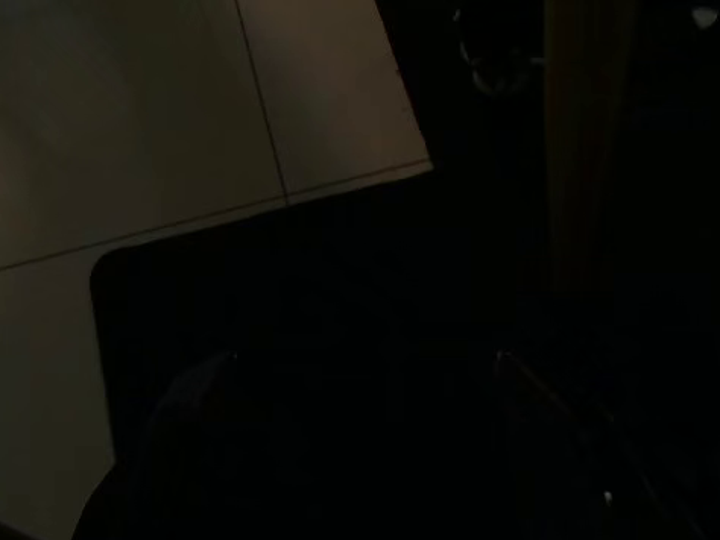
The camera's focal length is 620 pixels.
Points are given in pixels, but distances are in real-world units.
* **distance between pixel [416, 161] and pixel [313, 125]:** 15.4 centimeters
* **pixel [137, 131] range from camera:** 88.1 centimeters
* **pixel [290, 15] distance from lens:** 93.7 centimeters
* **distance camera to pixel [96, 99]:** 90.6 centimeters
* **pixel [351, 158] camera depth:** 84.0 centimeters
* **distance from pixel [306, 61] to pixel [351, 158]:** 17.7 centimeters
* **pixel [416, 161] camera distance:** 83.0 centimeters
